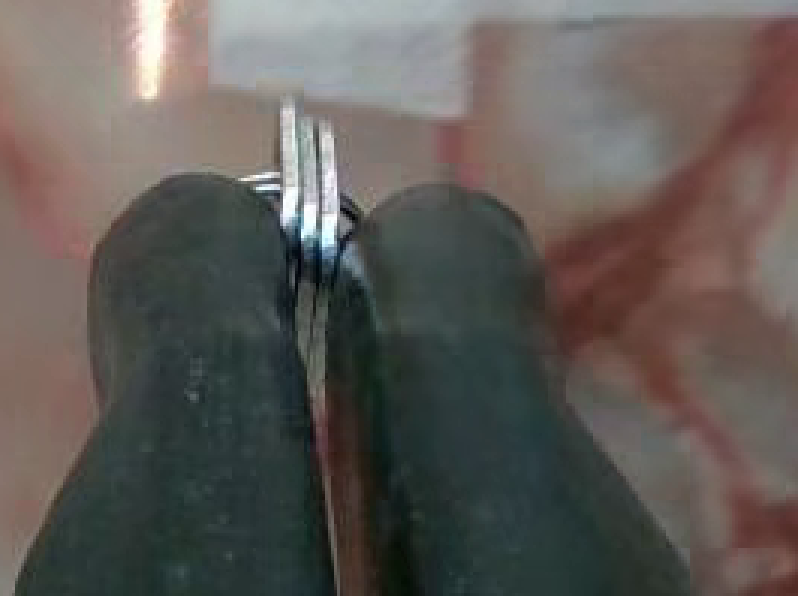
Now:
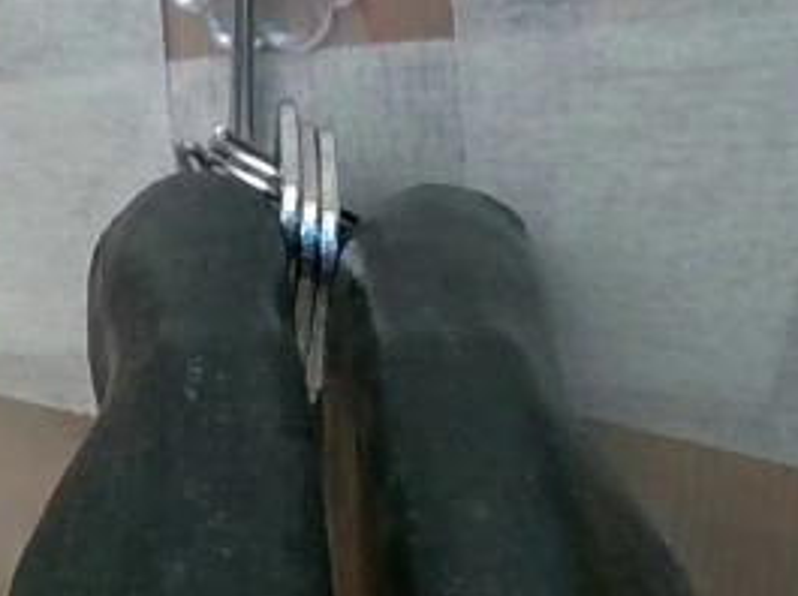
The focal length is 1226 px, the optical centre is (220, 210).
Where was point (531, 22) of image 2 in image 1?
out of view
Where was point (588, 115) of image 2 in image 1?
out of view
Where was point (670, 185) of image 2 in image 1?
out of view
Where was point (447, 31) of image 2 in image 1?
out of view
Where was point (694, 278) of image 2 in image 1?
out of view
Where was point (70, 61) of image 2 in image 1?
out of view
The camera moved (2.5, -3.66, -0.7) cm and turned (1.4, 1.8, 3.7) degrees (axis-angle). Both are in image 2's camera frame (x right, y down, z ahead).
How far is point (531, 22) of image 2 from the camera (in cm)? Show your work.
Same point in image 1: out of view, so can't triangulate
Depth by eye ≈ 11.2 cm
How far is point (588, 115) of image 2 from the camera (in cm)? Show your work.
Same point in image 1: out of view, so can't triangulate
Depth by eye ≈ 11.2 cm
